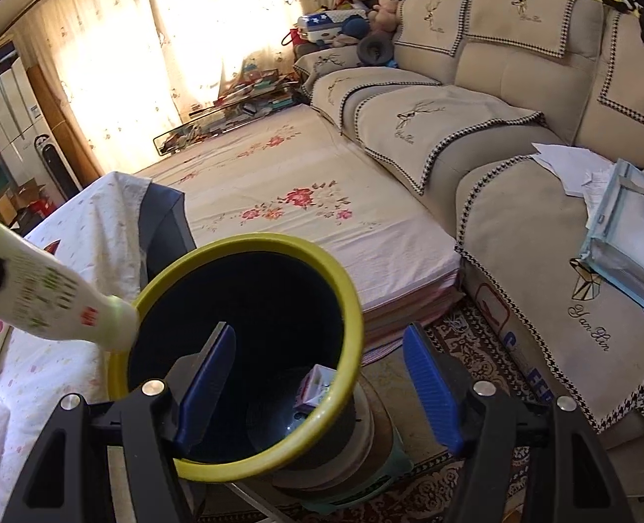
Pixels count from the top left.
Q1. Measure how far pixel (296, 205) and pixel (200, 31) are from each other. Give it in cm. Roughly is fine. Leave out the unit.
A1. 205

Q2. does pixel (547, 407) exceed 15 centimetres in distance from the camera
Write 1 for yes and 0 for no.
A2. 0

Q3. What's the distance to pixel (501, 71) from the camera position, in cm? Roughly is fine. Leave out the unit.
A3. 90

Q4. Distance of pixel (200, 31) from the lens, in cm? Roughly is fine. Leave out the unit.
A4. 186

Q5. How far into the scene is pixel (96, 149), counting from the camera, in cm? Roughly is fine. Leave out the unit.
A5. 212

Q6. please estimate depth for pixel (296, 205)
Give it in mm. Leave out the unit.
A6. 1171

